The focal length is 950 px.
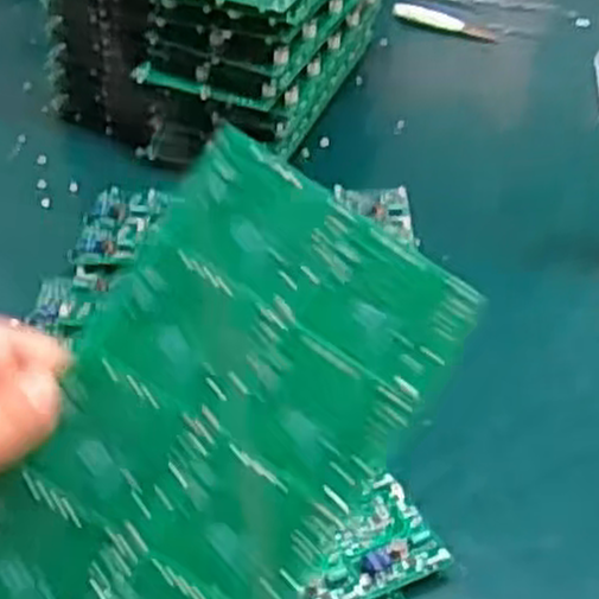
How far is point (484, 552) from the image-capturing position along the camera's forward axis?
1.519 feet

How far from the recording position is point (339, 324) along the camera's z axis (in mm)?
325

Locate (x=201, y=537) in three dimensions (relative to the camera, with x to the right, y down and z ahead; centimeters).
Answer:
(-3.2, 7.8, 30.1)

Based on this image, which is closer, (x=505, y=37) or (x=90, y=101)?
(x=90, y=101)

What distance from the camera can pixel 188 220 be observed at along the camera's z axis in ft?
1.055

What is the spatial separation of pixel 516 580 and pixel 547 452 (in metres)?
0.083

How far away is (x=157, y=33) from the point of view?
0.705 metres

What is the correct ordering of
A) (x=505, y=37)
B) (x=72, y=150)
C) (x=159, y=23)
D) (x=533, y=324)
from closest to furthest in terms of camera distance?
(x=533, y=324) → (x=159, y=23) → (x=72, y=150) → (x=505, y=37)

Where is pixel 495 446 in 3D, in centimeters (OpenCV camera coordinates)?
(10.4, 7.9, 51.1)

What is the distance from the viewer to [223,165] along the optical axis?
328mm

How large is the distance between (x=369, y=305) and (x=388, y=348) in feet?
0.052

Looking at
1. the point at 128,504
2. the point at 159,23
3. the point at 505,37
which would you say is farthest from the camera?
the point at 505,37

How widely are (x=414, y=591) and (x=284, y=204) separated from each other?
21.7 centimetres

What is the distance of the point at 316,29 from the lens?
730 mm

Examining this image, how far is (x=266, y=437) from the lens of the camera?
31.3 cm

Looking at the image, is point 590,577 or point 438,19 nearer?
point 590,577

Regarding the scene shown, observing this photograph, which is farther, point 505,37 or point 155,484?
point 505,37

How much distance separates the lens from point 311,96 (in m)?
0.757

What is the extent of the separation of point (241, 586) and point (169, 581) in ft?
0.078

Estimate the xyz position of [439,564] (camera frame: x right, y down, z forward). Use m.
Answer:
(0.067, 0.126, 0.448)

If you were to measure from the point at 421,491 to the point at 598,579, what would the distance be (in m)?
0.093

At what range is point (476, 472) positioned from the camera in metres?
0.497

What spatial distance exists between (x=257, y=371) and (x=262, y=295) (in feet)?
0.085
